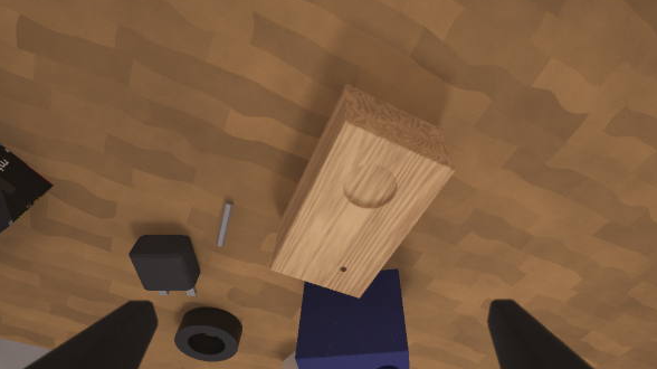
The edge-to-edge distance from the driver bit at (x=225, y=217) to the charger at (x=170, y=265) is 0.7 inches.
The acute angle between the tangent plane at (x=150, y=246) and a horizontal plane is 90°.
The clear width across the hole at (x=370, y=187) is 1.1 inches.
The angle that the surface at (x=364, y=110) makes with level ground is 90°.
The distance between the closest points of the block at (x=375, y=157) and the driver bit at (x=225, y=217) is 1.3 inches.
